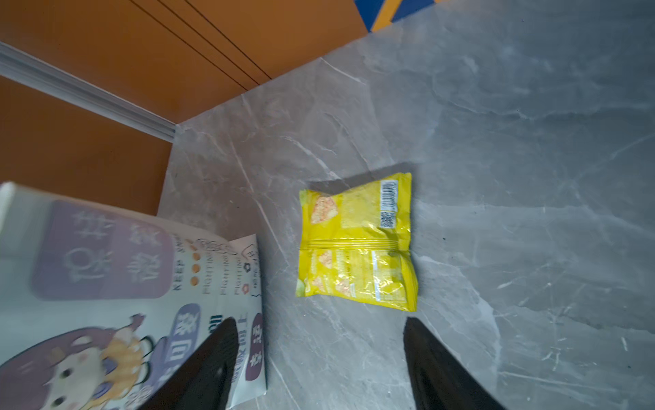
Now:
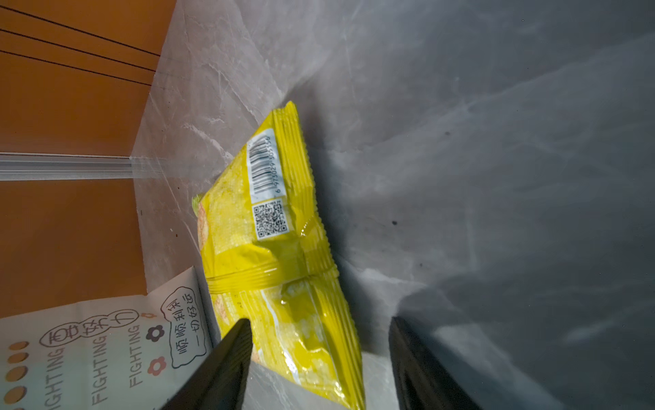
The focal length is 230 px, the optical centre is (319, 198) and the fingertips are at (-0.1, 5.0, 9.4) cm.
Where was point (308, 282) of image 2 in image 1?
[398, 253]
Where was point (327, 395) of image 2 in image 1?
[398, 304]
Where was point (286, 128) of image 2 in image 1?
[404, 183]
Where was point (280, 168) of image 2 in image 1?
[396, 199]
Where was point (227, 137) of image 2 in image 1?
[335, 163]
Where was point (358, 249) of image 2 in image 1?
[421, 246]
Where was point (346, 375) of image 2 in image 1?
[410, 295]
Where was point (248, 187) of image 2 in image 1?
[379, 201]
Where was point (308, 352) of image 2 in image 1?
[392, 283]
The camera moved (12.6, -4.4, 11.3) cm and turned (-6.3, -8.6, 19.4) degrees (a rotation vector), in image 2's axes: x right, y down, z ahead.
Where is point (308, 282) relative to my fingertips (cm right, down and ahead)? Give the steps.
Same point in image 1: (398, 253)
Lens distortion: small
Corrected for the turn = (398, 253) rotated by (6.3, 8.6, -19.4) degrees = (448, 193)
Parallax in x = 448 − 308 = 140 px
Pixels from centre = 448 − 319 = 129 px
Depth = (focal length × move right − pixels from centre × move ahead) / parallax = (230 × 12.6 − 129 × 11.3) / 140 = (2898 − 1457.7) / 140 = 1440.3 / 140 = 10.3 cm
Right of the camera ≈ -0.5 cm
Down from the camera ≈ 3.5 cm
From the fingertips = (right, down, depth) − fingertips = (-0.5, 3.5, 10.3) − (-0.1, 5.0, 9.4) = (-0.4, -1.5, 0.9) cm
Between the fingers? maybe
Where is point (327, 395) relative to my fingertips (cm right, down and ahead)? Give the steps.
Same point in image 1: (398, 304)
Lens distortion: small
Corrected for the turn = (398, 304) rotated by (6.3, 8.6, -19.4) degrees = (463, 243)
Parallax in y = 243 − 395 = -152 px
Pixels from centre = 243 − 198 = 45 px
Depth = (focal length × move down − pixels from centre × move ahead) / parallax = (230 × (-4.4) − 45 × 11.3) / (-152) = (-1012 − 508.5) / (-152) = -1520.5 / (-152) = 10.0 cm
Right of the camera ≈ 0.3 cm
Down from the camera ≈ 8.0 cm
From the fingertips = (right, down, depth) − fingertips = (0.3, 8.0, 10.0) − (-0.1, 5.0, 9.4) = (0.4, 3.0, 0.6) cm
Between the fingers? no
